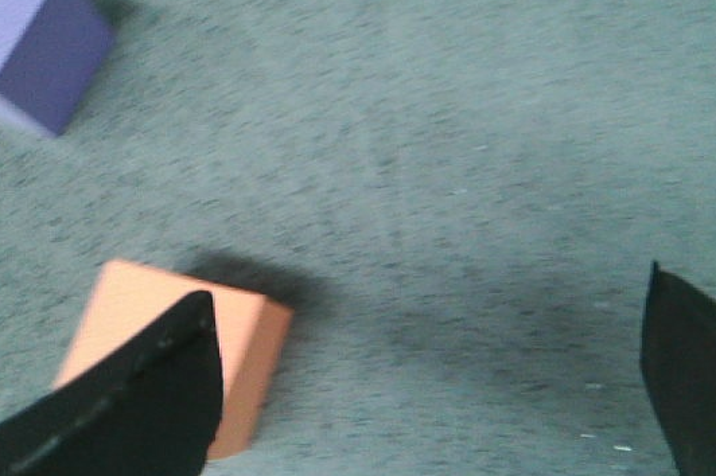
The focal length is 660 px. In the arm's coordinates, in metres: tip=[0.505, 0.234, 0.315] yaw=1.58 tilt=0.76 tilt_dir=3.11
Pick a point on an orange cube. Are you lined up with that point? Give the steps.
Orange cube: pixel (132, 292)
Spot straight below the gripper: (424, 393)
Error right in the image ≈ -0.109 m
Error up in the image ≈ 0.035 m
Image right, in the arm's axes = (cos(yaw), sin(yaw)) = (cos(1.58), sin(1.58)) = (-0.009, 1.000)
Image up, in the arm's axes = (-sin(yaw), cos(yaw)) = (-1.000, -0.009)
Move = error right * image right + error up * image up = -0.109 * (-0.009, 1.000) + 0.035 * (-1.000, -0.009) = (-0.034, -0.109) m
Goal = tip + move = (0.505, 0.234) + (-0.034, -0.109) = (0.471, 0.125) m
Distance to move = sqrt((-0.034)^2 + (-0.109)^2) = 0.114 m
Lined up (within 0.02 m)? 0.114 >= 0.02, so no
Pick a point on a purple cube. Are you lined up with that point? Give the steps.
Purple cube: pixel (51, 36)
Spot straight below the gripper: (424, 393)
Error right in the image ≈ -0.164 m
Error up in the image ≈ 0.151 m
Image right, in the arm's axes = (cos(yaw), sin(yaw)) = (cos(1.58), sin(1.58)) = (-0.009, 1.000)
Image up, in the arm's axes = (-sin(yaw), cos(yaw)) = (-1.000, -0.009)
Move = error right * image right + error up * image up = -0.164 * (-0.009, 1.000) + 0.151 * (-1.000, -0.009) = (-0.150, -0.165) m
Goal = tip + move = (0.505, 0.234) + (-0.150, -0.165) = (0.355, 0.069) m
Distance to move = sqrt((-0.150)^2 + (-0.165)^2) = 0.223 m
Lined up (within 0.02 m)? 0.223 >= 0.02, so no
